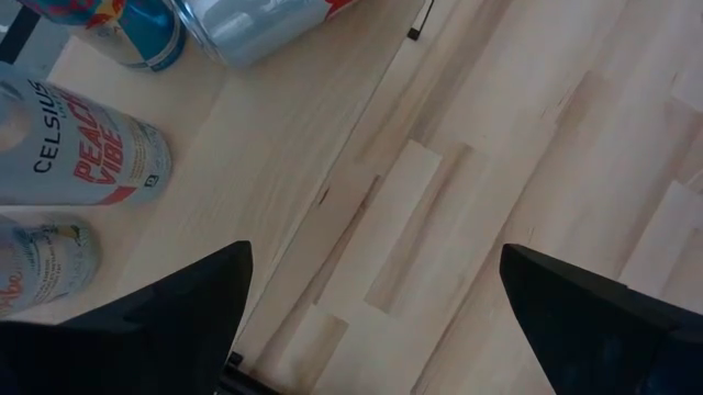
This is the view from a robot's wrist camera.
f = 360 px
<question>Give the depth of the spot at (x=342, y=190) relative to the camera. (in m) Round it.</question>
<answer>about 0.38 meters</answer>
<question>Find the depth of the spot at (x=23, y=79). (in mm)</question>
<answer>about 132 millimeters</answer>
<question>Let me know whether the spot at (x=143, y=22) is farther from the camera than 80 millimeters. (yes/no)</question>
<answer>yes</answer>
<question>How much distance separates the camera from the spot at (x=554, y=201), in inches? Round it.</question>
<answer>about 15 inches</answer>
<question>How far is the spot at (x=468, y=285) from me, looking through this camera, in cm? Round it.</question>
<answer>about 38 centimeters</answer>
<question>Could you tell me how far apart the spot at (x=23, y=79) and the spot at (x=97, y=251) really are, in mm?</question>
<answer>about 131 millimeters</answer>
